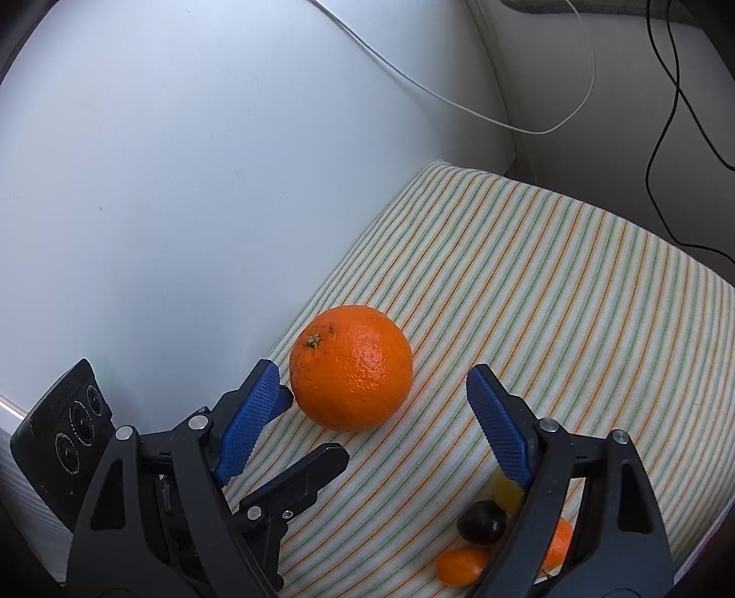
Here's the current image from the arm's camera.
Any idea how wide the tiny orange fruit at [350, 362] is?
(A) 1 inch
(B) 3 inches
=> (B) 3 inches
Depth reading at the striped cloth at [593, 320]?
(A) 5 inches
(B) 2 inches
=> (A) 5 inches
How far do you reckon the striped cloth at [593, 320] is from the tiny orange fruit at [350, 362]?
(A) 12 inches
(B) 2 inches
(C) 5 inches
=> (C) 5 inches
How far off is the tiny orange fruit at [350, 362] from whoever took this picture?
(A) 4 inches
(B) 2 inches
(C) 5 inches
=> (C) 5 inches
